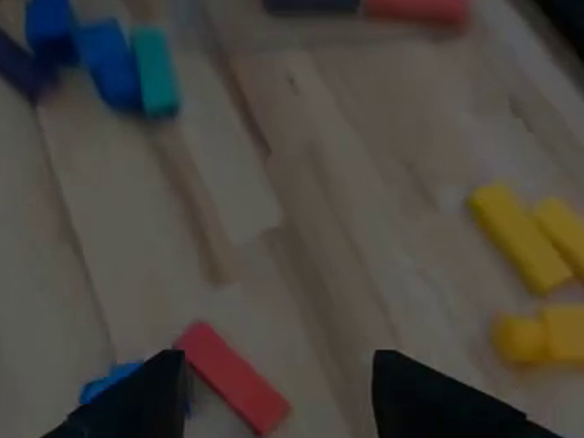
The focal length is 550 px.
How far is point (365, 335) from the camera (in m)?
0.338
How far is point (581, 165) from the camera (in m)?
0.374
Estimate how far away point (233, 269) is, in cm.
35.9
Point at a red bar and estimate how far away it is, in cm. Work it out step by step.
Position in the image: (223, 369)
Opposite edges: (186, 331), (277, 422)
Size in pixels = sqrt((277 - 186)**2 + (422 - 331)**2) = 129 px
Physical size ~ 7.5 cm
Depth = focal length * physical size / size in pixels = 550 * 7.5 / 129 = 32.0 cm
